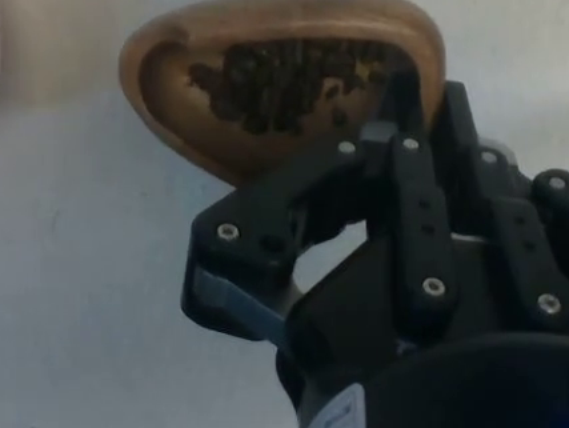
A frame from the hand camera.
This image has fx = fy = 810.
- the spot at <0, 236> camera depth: 449 mm
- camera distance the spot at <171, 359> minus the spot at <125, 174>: 78 mm
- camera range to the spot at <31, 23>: 382 mm
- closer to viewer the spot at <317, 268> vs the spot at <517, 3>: The spot at <517, 3>
